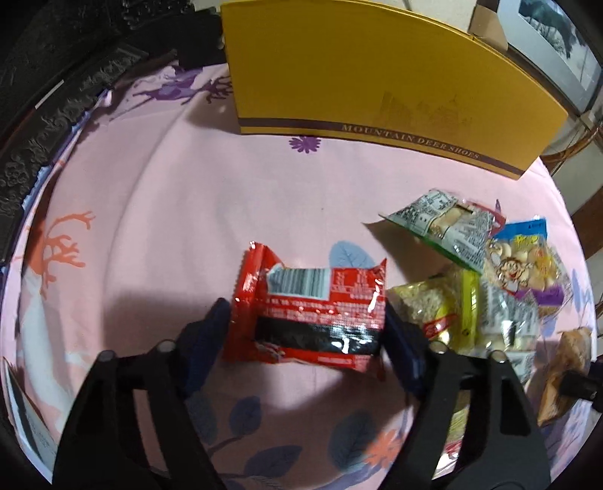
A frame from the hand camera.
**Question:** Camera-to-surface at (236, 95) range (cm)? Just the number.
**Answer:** 15.3

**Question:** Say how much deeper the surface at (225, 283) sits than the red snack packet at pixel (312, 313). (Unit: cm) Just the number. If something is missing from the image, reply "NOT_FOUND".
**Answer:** 3.1

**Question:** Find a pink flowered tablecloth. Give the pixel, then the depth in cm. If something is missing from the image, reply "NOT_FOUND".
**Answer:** (169, 225), 14.4 centimeters

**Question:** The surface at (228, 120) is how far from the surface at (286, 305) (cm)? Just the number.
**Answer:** 19.3

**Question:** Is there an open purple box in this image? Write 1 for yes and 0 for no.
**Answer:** 0

